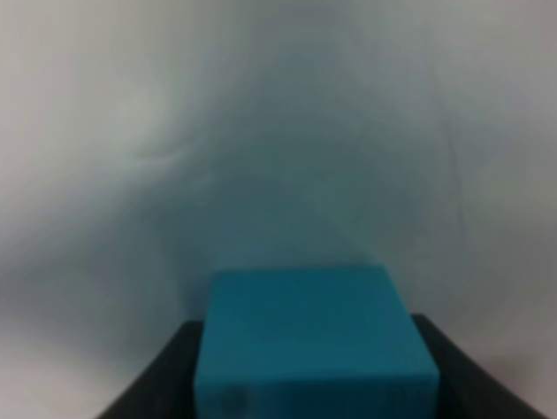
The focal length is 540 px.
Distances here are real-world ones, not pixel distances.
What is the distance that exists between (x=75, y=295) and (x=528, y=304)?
0.389 feet

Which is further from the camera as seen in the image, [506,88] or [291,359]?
[506,88]

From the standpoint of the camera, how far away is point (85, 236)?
0.13 m

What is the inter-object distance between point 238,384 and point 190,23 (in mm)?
75

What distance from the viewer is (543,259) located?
142 millimetres

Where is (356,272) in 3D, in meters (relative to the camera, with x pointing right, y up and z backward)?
(0.020, -0.016, -0.136)

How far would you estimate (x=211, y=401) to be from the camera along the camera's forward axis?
101 millimetres

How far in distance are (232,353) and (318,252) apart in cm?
4.1

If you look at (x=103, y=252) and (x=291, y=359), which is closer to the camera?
(x=291, y=359)

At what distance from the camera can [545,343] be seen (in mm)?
151

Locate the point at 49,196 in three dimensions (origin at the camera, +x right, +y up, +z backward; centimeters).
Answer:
(-5.3, 0.3, -12.7)

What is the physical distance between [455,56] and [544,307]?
0.240ft

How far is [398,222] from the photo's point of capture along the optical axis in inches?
5.36

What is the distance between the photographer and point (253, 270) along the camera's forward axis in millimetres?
137

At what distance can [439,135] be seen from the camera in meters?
0.13

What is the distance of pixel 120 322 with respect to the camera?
0.14 m

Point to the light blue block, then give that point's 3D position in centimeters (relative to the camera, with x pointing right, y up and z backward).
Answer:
(314, 343), at (0.7, -2.7, -10.9)
